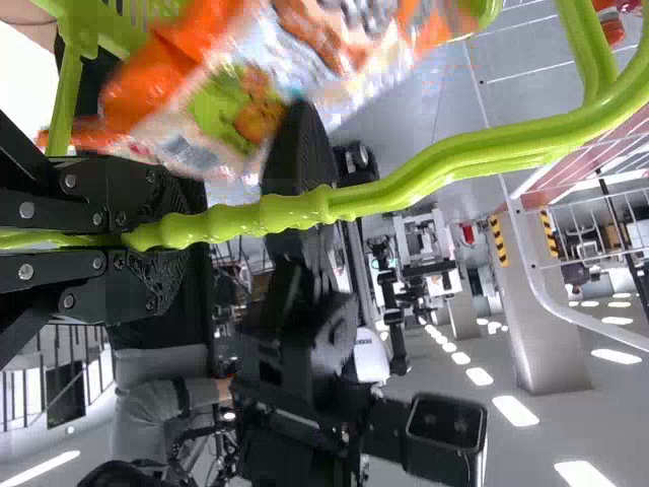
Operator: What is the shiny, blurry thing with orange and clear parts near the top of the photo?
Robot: It is a plastic package with orange and clear printed wrapping.
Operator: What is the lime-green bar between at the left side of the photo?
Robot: The lime-green bar is between the black gripper's jaws.
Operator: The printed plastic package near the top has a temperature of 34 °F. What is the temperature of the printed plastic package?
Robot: 34 °F
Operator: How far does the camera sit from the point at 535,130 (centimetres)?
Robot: ~12.4 cm
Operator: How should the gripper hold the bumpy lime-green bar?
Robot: Close firmly around the bar and keep it level.
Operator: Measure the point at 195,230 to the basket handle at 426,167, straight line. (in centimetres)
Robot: ~8.6 cm
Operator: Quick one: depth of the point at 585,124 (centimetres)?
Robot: ~12.2 cm
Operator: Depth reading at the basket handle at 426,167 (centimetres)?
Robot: ~13.4 cm
